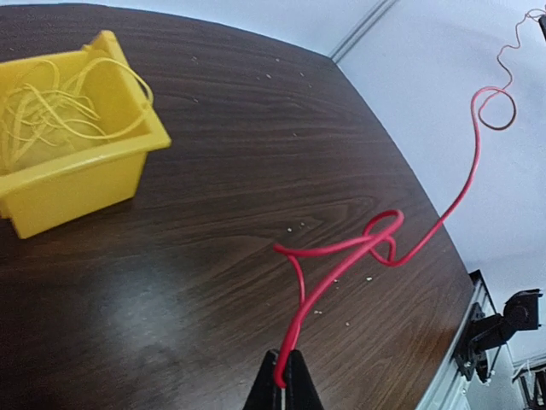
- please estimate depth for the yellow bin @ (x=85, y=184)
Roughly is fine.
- 6 in
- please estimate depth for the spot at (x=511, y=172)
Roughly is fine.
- 20 in
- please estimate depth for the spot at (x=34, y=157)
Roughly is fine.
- 7 in
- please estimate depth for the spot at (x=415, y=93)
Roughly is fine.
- 25 in
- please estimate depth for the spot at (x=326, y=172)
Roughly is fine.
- 16 in
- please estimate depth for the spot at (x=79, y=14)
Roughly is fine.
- 11 in
